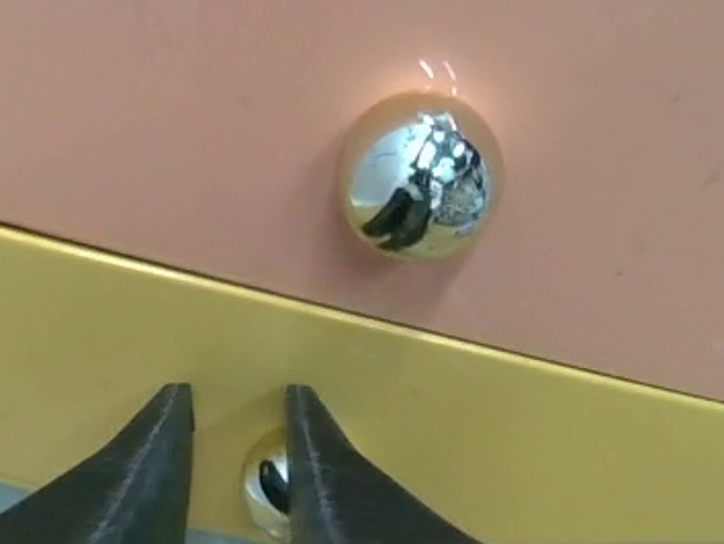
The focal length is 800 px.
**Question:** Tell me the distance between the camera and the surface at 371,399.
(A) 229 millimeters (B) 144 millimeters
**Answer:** B

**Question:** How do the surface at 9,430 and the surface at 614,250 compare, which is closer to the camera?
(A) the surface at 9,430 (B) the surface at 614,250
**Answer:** B

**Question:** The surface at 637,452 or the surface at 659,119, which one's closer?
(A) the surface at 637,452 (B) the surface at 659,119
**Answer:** B

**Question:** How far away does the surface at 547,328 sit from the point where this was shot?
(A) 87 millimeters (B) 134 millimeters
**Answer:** B

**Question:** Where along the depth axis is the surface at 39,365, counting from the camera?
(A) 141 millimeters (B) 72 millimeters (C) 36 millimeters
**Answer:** A

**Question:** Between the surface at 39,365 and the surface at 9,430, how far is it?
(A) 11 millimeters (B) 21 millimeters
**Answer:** B

